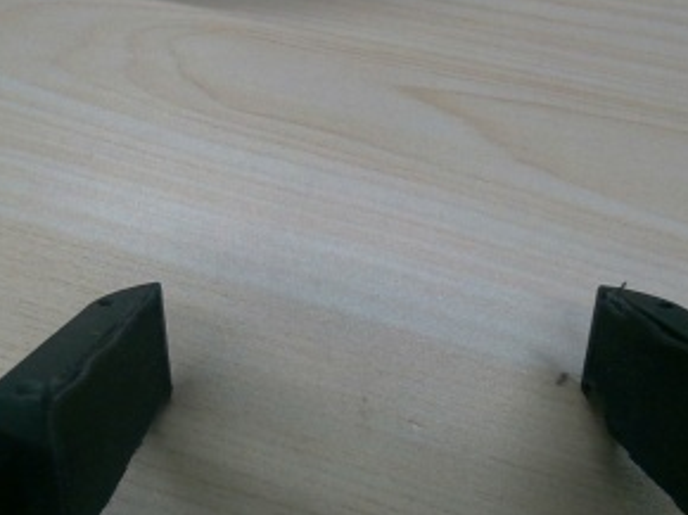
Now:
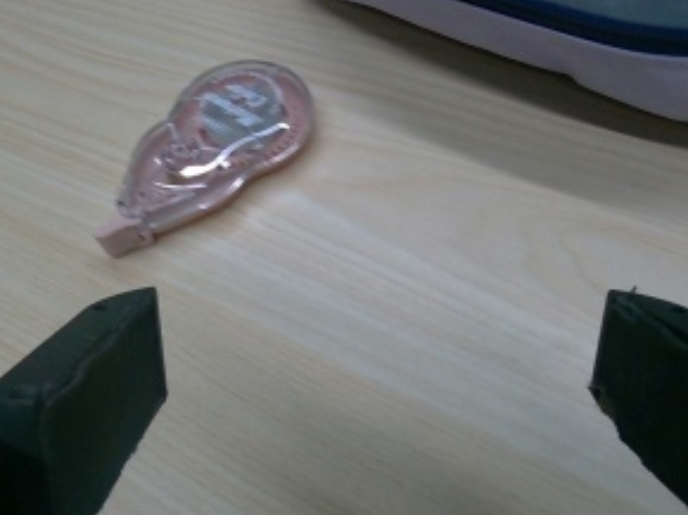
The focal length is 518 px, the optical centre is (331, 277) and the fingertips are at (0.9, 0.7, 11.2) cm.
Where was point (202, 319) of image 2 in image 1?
out of view
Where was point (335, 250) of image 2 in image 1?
out of view
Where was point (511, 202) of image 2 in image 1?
[125, 18]
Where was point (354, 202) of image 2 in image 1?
out of view
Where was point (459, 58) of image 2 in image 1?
out of view
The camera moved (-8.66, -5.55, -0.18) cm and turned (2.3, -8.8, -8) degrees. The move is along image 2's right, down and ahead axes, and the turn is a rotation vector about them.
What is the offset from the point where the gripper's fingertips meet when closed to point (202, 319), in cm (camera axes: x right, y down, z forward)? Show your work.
Match in image 1: out of view, so can't triangulate
Depth by eye ≈ 15.5 cm
Right of the camera = (x − centre x) × depth ÷ focal length = (202 − 331) × 15.5 ÷ 518 = -3.9 cm
Down from the camera = (y − centre y) × depth ÷ focal length = (319 − 277) × 15.5 ÷ 518 = 1.3 cm
From the fingertips = (right, down, depth) − fingertips = (-3.9, 1.3, 15.5) − (0.9, 0.7, 11.2) = (-4.8, 0.6, 4.3) cm
Between the fingers? no
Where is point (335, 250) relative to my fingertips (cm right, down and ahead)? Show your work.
Match in image 1: out of view, so can't triangulate
Depth by eye ≈ 16.5 cm
Right of the camera = (x − centre x) × depth ÷ focal length = (335 − 331) × 16.5 ÷ 518 = 0.1 cm
Down from the camera = (y − centre y) × depth ÷ focal length = (250 − 277) × 16.5 ÷ 518 = -0.9 cm
From the fingertips = (right, down, depth) − fingertips = (0.1, -0.9, 16.5) − (0.9, 0.7, 11.2) = (-0.8, -1.6, 5.3) cm
Between the fingers? no
